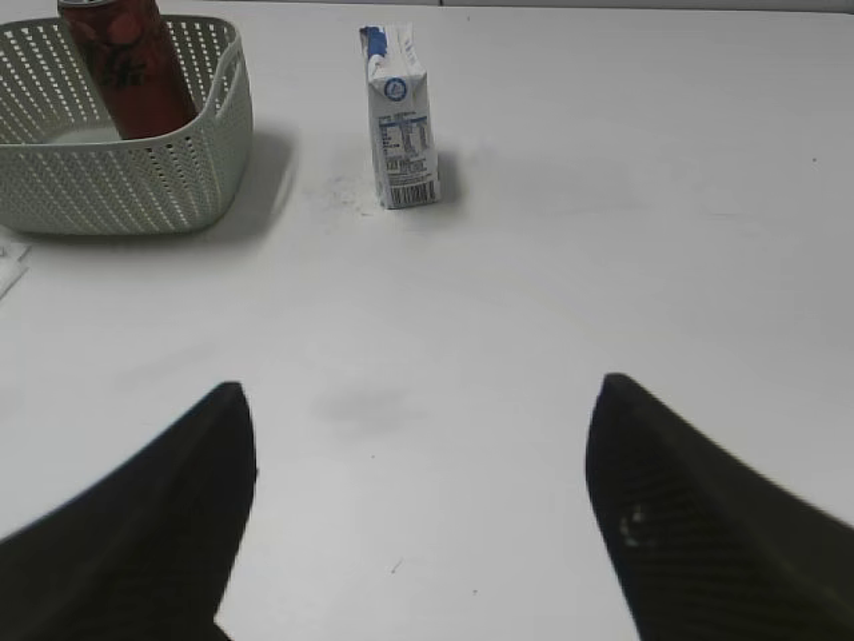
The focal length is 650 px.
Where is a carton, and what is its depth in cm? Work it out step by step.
Pixel: (400, 116)
Edge pixels: (368, 119), (429, 112)
Span in the image = sqrt((429 - 368)^2 + (119 - 112)^2) = 61 px
Actual span ≈ 3.9 cm
Distance = focal length * actual span / span in the image = 650 * 3.9 / 61 = 41.6 cm
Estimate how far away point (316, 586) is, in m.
0.309
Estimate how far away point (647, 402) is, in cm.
10.9
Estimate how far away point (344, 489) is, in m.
0.338
